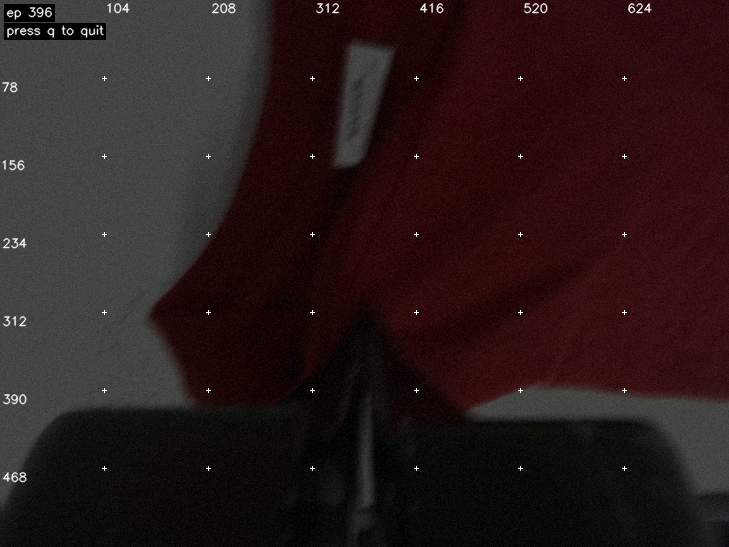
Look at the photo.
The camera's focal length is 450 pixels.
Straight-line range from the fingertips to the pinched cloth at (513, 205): 0.062m.
